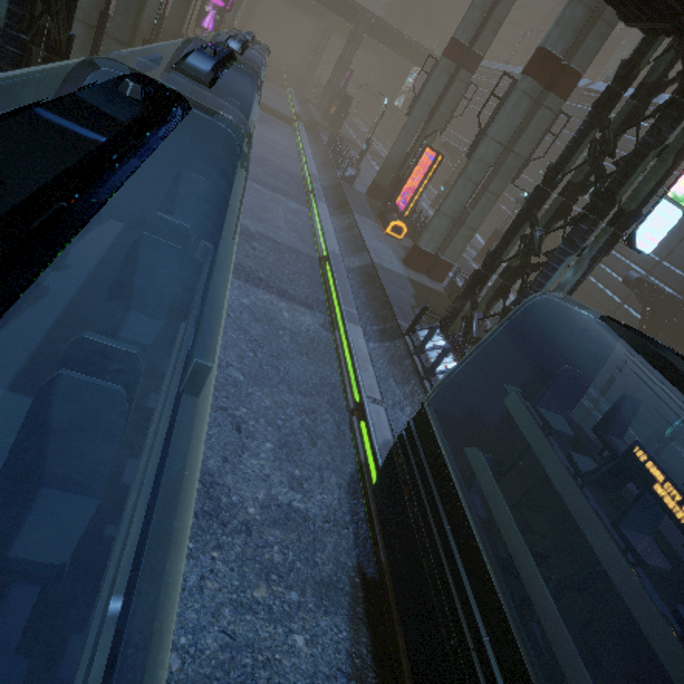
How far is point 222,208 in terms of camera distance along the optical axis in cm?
708

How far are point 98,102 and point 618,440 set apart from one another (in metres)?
7.74

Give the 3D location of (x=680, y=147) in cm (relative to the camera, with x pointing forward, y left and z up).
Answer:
(1156, -798, 460)

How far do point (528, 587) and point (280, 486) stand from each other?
17.9ft

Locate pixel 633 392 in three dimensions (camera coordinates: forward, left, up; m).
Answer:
(24.90, -14.61, -2.48)

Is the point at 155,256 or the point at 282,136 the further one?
the point at 282,136

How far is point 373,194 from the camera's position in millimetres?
31791

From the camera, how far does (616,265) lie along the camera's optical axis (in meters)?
28.2

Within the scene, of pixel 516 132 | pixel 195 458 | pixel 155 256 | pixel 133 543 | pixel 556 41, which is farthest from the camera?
pixel 516 132

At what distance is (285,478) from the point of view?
10251 mm

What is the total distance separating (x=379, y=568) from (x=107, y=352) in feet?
26.5

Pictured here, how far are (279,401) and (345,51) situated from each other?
5760cm

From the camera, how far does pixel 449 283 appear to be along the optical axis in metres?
23.1

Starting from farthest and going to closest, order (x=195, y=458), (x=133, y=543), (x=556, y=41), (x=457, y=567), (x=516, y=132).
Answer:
(x=516, y=132)
(x=556, y=41)
(x=195, y=458)
(x=457, y=567)
(x=133, y=543)

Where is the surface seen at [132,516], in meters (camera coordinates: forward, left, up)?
(2.98, 1.25, -1.03)

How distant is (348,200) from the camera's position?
94.6 feet

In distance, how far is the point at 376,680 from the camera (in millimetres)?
7835

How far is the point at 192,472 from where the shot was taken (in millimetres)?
9223

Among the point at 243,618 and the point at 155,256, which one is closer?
the point at 155,256

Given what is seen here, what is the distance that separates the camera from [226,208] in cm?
709

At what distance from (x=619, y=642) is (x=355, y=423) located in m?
7.03

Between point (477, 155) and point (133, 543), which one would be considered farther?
point (477, 155)

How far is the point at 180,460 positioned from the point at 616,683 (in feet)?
24.6
